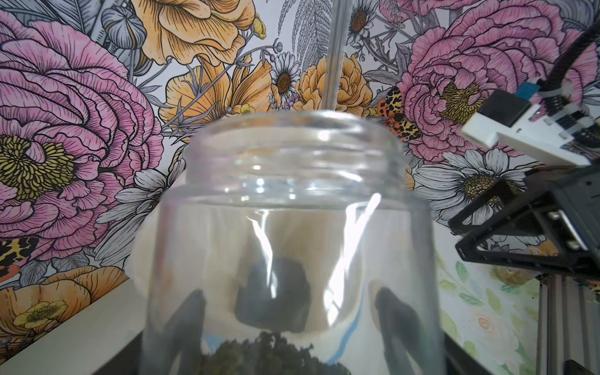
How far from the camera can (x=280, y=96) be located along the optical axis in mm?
600

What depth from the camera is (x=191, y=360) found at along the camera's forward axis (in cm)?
8.2

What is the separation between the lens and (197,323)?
0.086m

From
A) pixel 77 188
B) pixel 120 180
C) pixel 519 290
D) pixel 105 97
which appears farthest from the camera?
pixel 519 290

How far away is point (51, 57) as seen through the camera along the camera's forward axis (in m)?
0.268

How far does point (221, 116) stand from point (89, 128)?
8.93 inches

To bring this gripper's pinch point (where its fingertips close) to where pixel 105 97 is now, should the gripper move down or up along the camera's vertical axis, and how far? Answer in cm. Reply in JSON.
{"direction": "up", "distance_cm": 17.1}

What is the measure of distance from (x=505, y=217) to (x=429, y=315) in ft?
1.180

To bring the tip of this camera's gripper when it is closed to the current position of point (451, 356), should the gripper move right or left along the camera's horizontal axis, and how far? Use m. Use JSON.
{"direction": "right", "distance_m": 0.045}

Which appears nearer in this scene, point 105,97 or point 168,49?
point 105,97

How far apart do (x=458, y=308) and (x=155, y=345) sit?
60.0 centimetres

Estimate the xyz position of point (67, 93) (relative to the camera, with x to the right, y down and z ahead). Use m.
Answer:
(-0.315, -0.114, 0.292)

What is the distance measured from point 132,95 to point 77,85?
65mm

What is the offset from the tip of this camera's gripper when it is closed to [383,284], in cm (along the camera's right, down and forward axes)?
(10.6, 6.4, 15.3)

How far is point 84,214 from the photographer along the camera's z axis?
37.0 cm

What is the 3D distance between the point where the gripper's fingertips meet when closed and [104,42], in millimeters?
411

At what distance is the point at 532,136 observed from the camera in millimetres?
189

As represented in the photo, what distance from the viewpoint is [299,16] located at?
52.7cm

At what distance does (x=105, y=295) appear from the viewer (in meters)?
0.452

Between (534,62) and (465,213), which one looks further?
(534,62)

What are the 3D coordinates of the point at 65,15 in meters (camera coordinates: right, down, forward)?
(-0.286, -0.195, 0.263)

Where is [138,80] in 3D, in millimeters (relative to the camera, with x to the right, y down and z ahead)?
(-254, -156, 345)

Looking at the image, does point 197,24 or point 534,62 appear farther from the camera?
point 534,62

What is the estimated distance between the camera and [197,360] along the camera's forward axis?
81 millimetres

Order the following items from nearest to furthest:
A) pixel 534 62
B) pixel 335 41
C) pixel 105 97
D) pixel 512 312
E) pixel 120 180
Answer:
pixel 105 97 → pixel 120 180 → pixel 534 62 → pixel 512 312 → pixel 335 41

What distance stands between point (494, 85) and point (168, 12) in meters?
0.661

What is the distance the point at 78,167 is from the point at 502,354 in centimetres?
81.7
